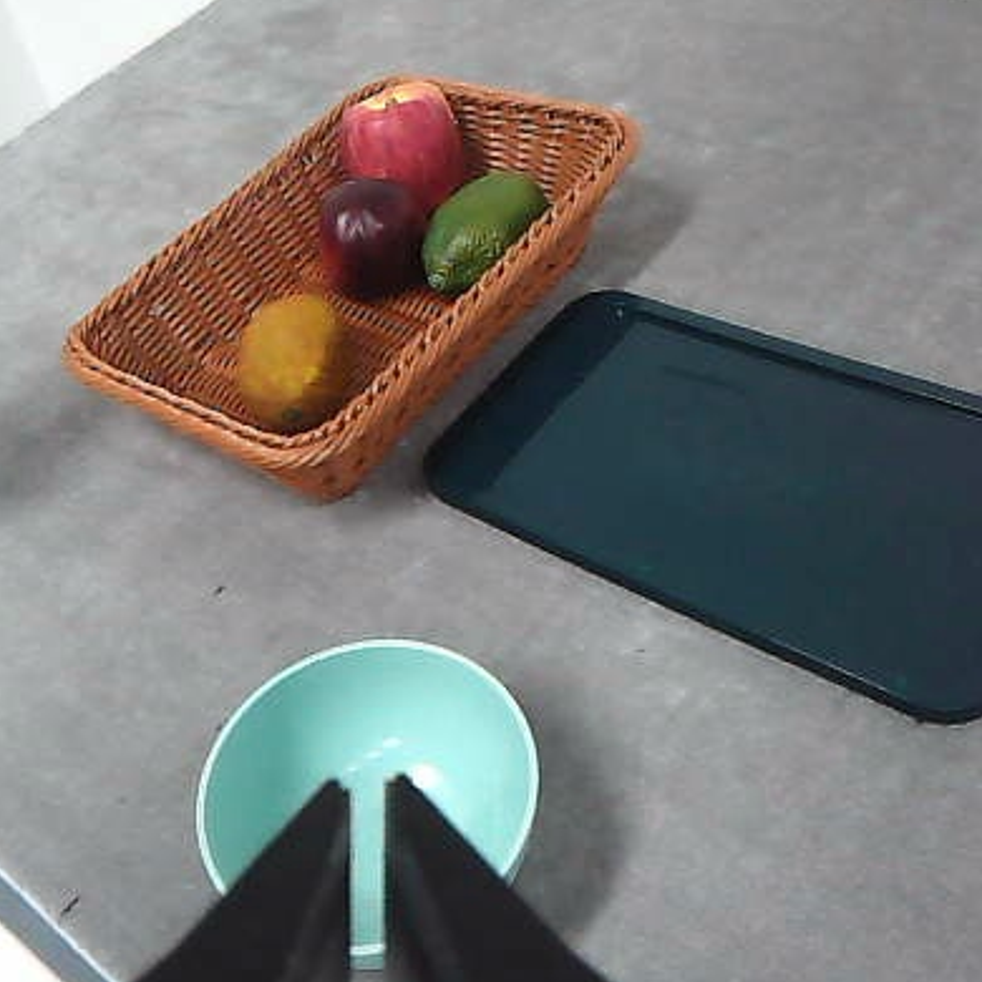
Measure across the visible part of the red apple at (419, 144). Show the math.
True span ≈ 6.3 cm
Endpoints: (355, 175), (458, 127)
Span in pixels = √((458 - 355)² + (175 - 127)²) = 114 px
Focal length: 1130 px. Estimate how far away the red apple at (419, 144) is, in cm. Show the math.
Distance = focal length × true span / span in pixels = 1130 × 6.3 / 114 = 62.4 cm
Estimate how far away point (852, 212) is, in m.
0.616
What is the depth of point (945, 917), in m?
0.374
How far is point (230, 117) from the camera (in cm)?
83.8
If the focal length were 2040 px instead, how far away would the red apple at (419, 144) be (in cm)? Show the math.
Distance = focal length × true span / span in pixels = 2040 × 6.3 / 114 = 112.7 cm
